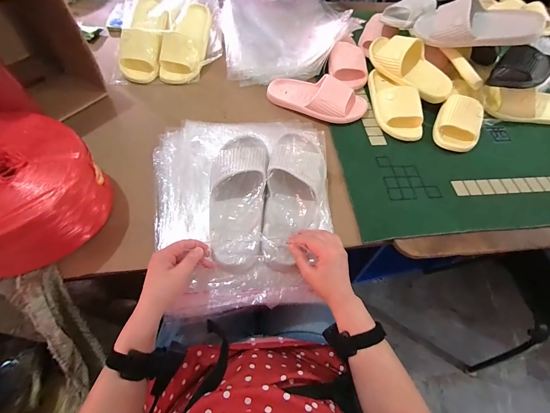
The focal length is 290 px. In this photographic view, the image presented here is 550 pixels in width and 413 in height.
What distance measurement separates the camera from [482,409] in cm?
105.2

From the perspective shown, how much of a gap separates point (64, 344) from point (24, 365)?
45.1 centimetres

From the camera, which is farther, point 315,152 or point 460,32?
point 460,32

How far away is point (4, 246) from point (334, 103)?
680 mm

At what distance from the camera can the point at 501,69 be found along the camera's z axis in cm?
74.3

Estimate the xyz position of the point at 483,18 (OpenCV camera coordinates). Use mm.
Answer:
(524, -473, 722)

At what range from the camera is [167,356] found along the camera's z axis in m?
0.456

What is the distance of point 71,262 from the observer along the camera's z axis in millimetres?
523

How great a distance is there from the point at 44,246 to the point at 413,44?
0.913 m

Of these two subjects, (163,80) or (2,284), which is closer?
(2,284)

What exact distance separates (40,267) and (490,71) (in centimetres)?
108.8

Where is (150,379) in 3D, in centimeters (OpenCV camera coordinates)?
(-18.3, 25.5, 43.4)

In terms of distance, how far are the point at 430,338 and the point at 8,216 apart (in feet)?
4.607

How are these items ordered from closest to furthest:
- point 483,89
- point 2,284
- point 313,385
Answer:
point 313,385 < point 2,284 < point 483,89

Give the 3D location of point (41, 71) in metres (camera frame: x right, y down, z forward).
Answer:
(-0.606, -0.351, 0.785)

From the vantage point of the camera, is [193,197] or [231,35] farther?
[231,35]

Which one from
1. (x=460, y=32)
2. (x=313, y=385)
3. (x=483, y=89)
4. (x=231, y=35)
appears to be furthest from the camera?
(x=231, y=35)

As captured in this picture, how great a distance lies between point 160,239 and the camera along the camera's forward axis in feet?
1.778

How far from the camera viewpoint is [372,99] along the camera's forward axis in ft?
2.495

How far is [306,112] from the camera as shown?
74.0 cm

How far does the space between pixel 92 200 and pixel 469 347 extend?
57.47 inches

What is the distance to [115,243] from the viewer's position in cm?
54.7

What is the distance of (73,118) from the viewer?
0.698 metres
